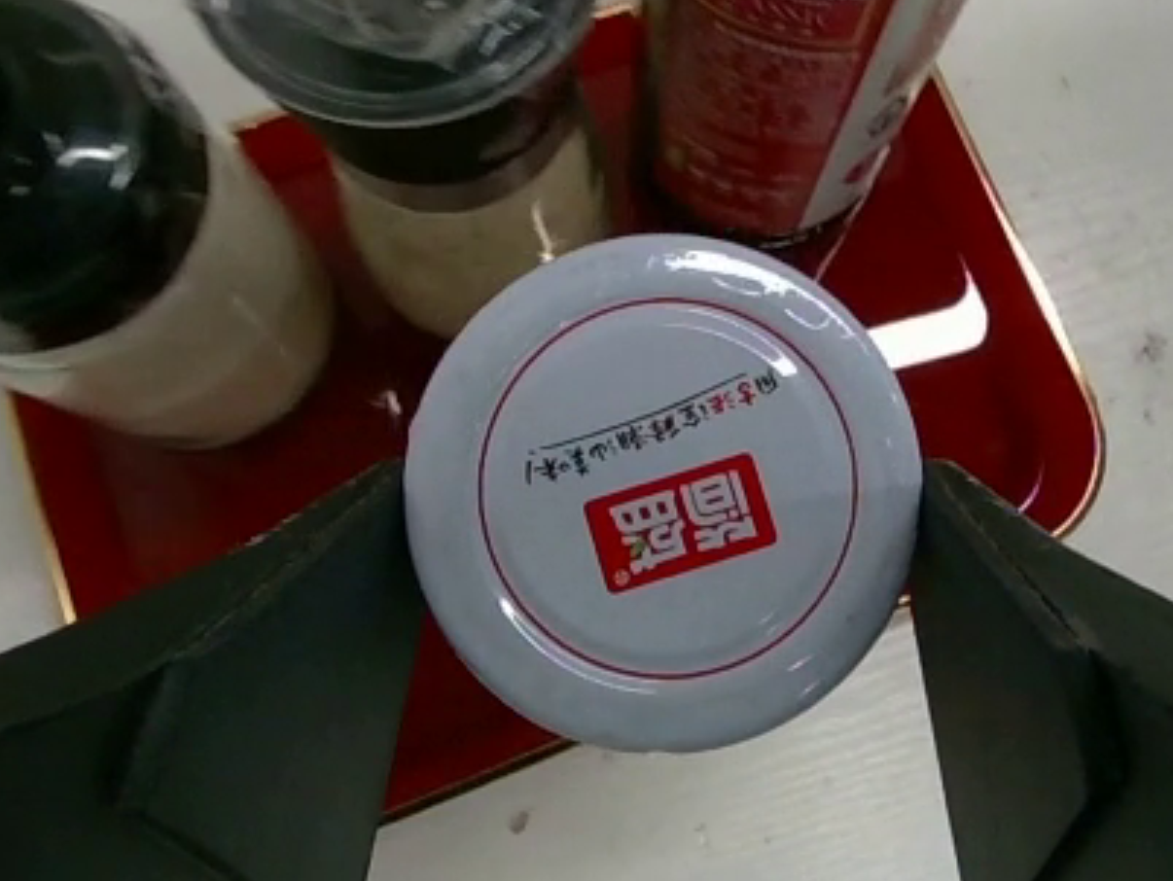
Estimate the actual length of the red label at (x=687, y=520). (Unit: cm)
2.0 centimeters

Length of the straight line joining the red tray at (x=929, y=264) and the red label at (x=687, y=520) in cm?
18.3 centimeters

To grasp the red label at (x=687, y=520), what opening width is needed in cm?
1.1 centimeters

